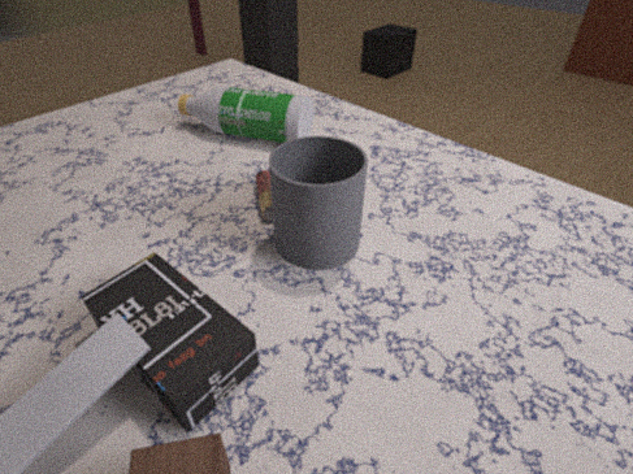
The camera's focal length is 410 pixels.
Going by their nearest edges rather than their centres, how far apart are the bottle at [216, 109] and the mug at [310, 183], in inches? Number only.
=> 4
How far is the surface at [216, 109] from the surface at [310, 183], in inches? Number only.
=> 8
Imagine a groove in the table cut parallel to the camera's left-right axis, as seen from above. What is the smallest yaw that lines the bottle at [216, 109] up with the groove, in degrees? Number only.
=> 19
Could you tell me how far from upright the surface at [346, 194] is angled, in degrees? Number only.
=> 0
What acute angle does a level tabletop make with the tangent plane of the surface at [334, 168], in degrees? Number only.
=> 90
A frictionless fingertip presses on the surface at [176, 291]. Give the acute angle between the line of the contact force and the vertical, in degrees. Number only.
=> 0
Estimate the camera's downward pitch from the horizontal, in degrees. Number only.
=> 41
